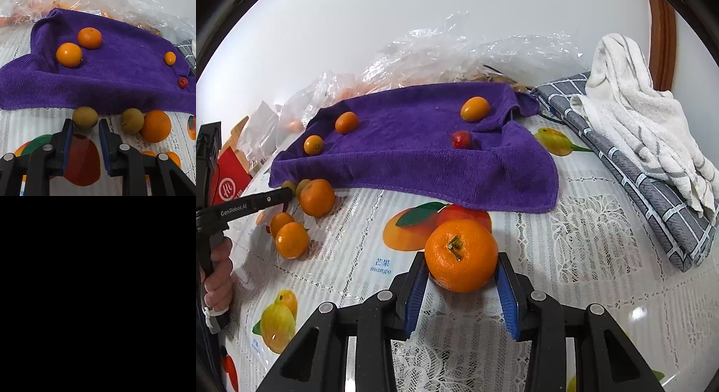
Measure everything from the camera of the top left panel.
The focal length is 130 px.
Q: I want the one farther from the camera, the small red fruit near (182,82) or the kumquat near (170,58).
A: The kumquat.
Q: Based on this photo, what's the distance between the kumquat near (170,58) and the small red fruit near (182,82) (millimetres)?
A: About 71 mm.
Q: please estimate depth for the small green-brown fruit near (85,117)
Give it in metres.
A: About 0.12 m.
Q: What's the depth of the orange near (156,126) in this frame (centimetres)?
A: About 12 cm.
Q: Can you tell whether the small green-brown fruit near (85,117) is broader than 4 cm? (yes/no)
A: No.
